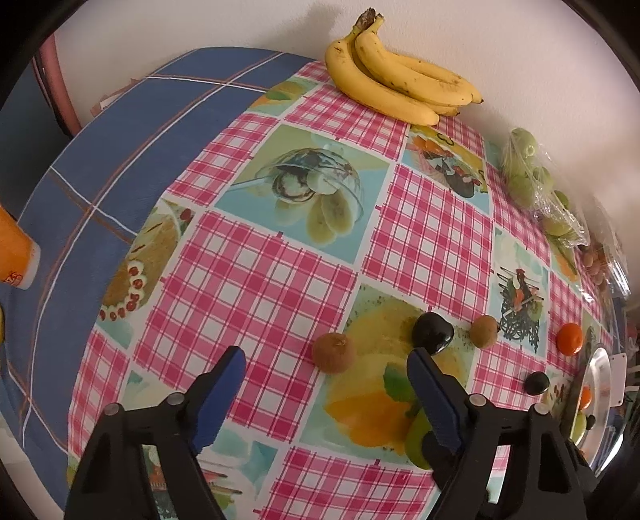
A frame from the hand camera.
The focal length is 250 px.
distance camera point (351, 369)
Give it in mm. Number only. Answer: 150
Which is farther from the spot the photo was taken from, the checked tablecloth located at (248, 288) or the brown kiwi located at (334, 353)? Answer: checked tablecloth
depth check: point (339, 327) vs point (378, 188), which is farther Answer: point (378, 188)
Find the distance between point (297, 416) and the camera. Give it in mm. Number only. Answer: 135
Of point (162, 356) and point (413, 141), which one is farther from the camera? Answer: point (413, 141)
